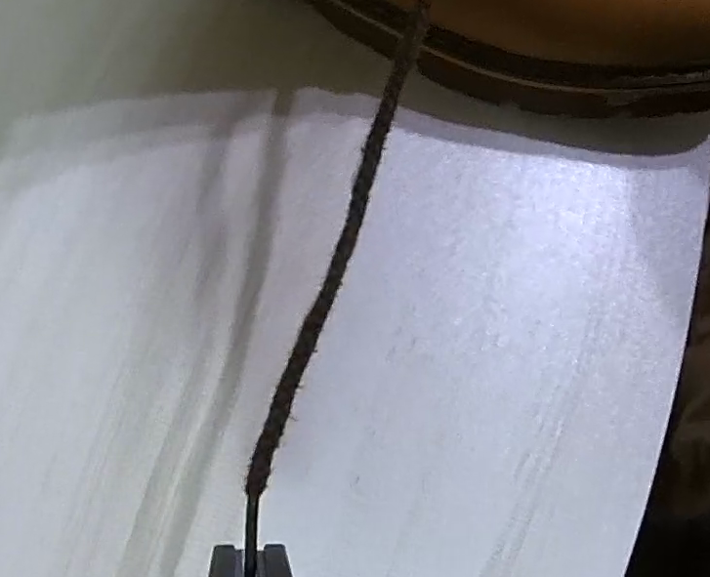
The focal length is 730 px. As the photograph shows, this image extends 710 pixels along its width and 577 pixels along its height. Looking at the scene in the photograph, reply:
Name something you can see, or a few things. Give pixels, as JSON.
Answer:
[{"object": "dark brown lace", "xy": [339, 251]}]

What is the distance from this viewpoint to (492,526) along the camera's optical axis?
0.200 m

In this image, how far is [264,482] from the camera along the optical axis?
19.4 centimetres

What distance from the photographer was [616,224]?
23.5 centimetres

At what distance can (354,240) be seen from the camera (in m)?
0.220

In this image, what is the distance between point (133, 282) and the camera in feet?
0.676

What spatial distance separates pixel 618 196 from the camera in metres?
0.238

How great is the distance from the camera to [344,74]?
237 mm

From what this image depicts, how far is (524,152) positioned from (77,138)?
14.5 centimetres

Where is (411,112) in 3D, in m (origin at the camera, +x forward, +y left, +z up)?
(0.236, -0.020, 0.058)

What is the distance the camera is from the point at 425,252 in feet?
0.728

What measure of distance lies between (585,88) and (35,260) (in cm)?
17.8

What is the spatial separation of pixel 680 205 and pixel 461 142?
8.2 cm

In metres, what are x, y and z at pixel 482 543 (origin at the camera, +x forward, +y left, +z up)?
(0.198, -0.038, -0.071)

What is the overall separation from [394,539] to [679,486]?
64.2 centimetres
